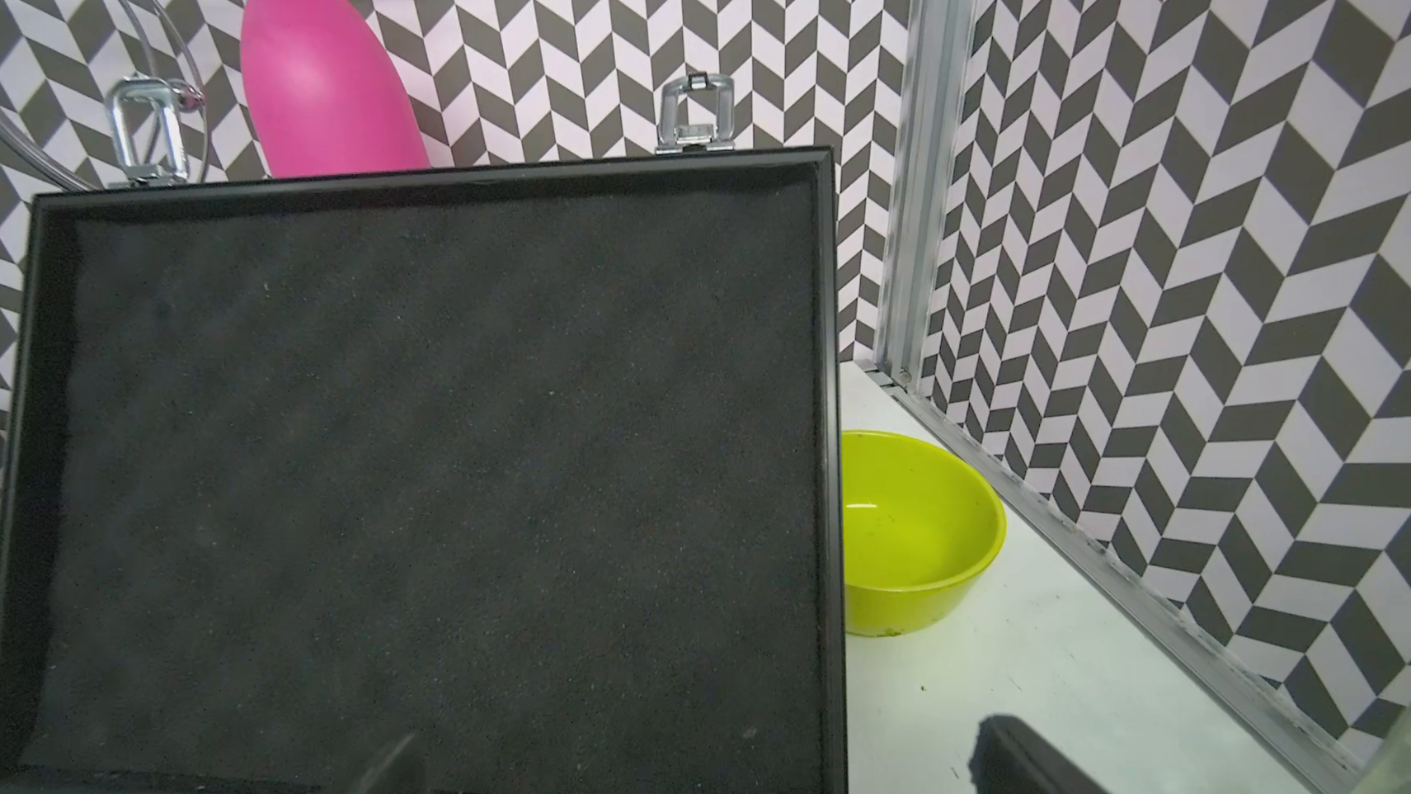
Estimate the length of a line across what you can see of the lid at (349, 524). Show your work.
Real span ≈ 28.4 cm
Edge pixels: (1, 532), (837, 515)
Apparent span = √((837 - 1)² + (532 - 515)²) = 836 px
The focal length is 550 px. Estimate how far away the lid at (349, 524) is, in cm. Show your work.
Distance = focal length × real span / apparent span = 550 × 28.4 / 836 = 18.7 cm
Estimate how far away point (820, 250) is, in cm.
17.9
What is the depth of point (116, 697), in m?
0.192
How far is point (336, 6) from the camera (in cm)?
27.7
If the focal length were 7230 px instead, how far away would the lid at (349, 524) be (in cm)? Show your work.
Distance = focal length × real span / apparent span = 7230 × 28.4 / 836 = 245.6 cm
